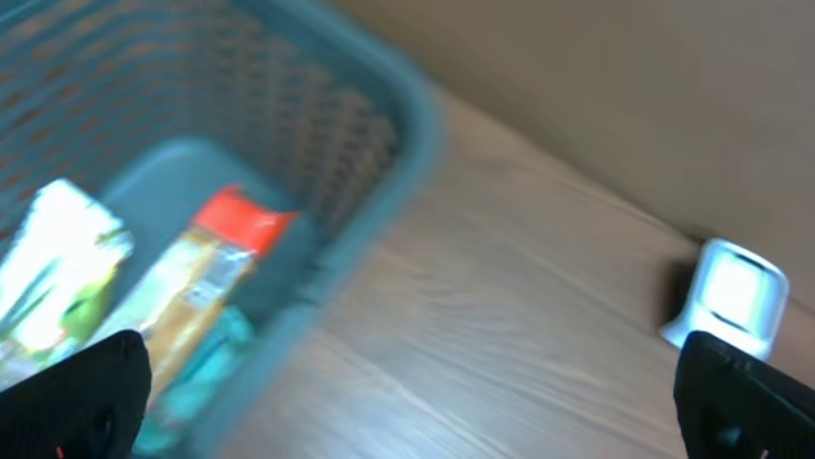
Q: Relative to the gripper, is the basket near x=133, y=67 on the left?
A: yes
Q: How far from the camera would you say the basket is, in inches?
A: I'd estimate 17.0 inches.
